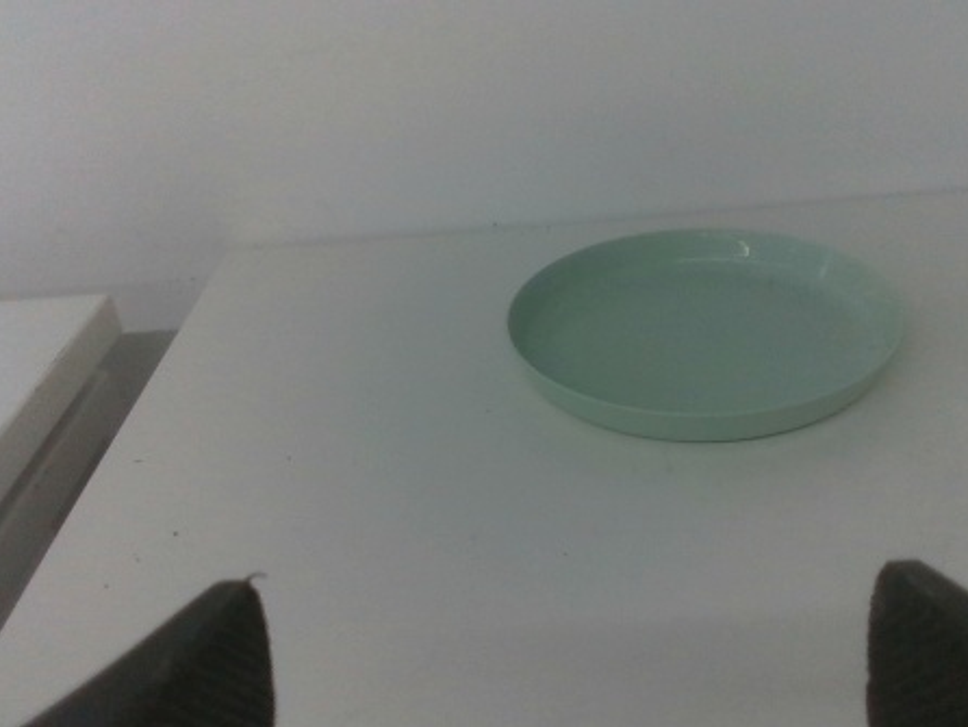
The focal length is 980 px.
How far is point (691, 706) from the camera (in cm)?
29.4
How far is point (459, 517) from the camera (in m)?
0.378
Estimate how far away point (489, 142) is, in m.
0.596
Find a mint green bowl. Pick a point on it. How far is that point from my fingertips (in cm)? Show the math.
Where the fingertips would meet: at (580, 631), depth: about 11.9 cm
Mint green bowl: at (699, 335), depth: about 48.0 cm
Ahead = object depth - fingertip depth = 48.0 - 11.9 = 36.1 cm
Right of the fingertips: about 7.0 cm
Down from the fingertips: about -5.8 cm
Distance = sqrt(ahead^2 + right^2 + down^2) = sqrt(36.1^2 + 7.0^2 + (-5.8)^2) = 37.2 cm
